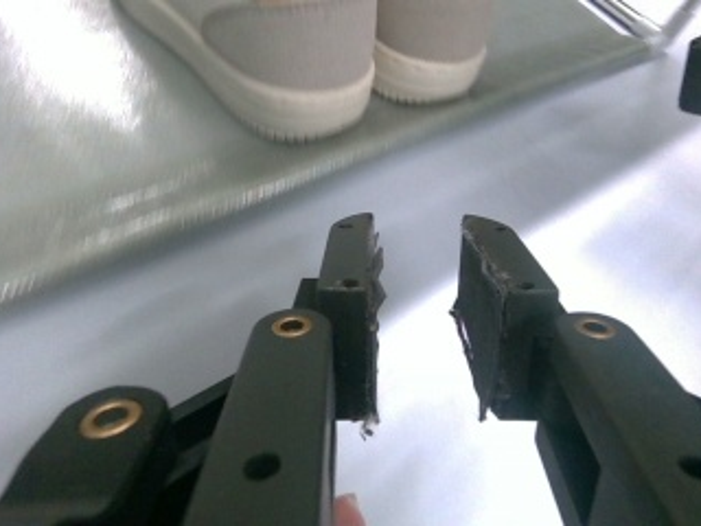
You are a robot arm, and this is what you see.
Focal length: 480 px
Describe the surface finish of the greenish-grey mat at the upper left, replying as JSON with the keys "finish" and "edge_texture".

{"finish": "shiny", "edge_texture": "fine ridges"}

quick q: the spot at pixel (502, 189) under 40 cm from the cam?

yes

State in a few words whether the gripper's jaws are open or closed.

Open, with nothing between them

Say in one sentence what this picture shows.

A black two-fingered gripper with worn pads reaches over a pale, shiny surface towards a pair of light-coloured shoes standing on a glossy greenish-grey mat.

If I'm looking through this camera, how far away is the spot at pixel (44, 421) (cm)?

12.5 cm

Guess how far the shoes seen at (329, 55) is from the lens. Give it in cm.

16.5 cm

